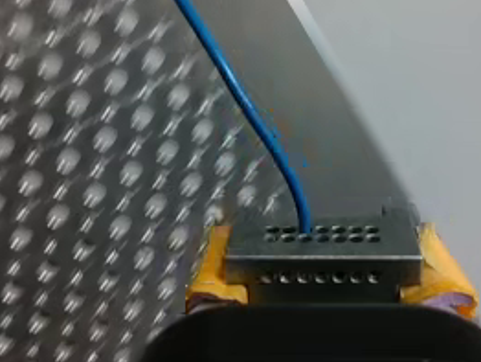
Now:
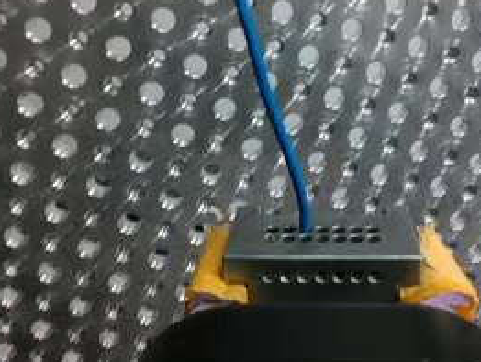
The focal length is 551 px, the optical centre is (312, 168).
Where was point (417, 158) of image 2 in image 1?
hidden
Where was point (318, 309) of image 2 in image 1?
on the gripper
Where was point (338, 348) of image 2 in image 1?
on the gripper
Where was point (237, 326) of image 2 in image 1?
on the gripper
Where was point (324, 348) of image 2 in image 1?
on the gripper
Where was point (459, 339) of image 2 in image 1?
on the gripper
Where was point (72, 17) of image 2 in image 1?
out of view
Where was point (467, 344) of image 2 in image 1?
on the gripper
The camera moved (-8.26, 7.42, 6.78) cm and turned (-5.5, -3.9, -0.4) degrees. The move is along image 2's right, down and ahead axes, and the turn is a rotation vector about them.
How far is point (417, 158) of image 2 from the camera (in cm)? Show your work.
In image 1: hidden, so can't triangulate
Estimated depth: about 24.0 cm
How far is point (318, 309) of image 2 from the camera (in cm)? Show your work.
In image 1: it moves with the camera, so can't triangulate
Estimated depth: about 8.6 cm
